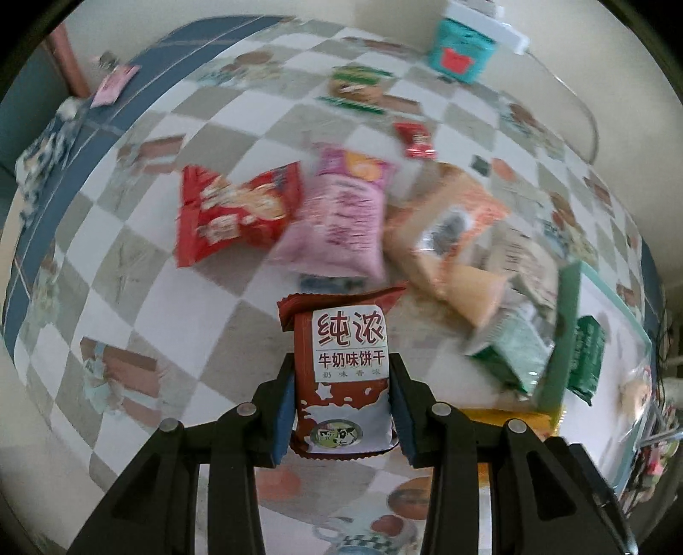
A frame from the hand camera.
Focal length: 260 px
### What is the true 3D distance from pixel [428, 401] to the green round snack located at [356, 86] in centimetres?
25.8 cm

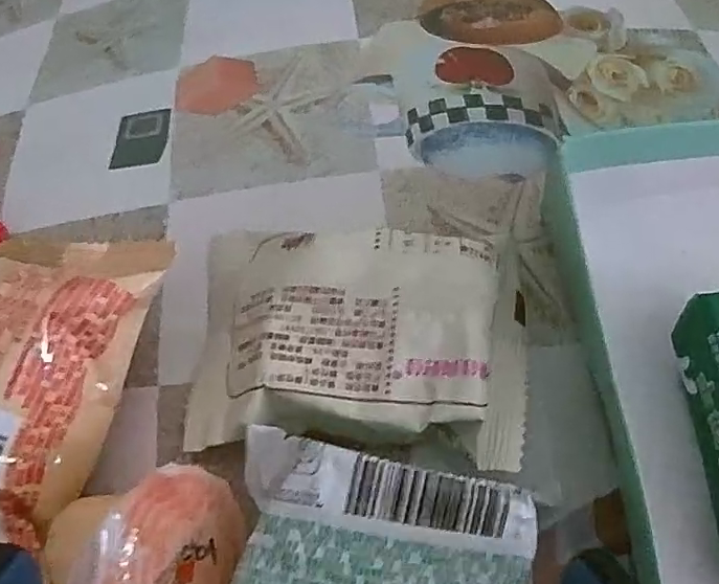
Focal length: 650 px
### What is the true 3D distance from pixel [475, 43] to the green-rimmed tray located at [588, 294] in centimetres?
11.8 cm

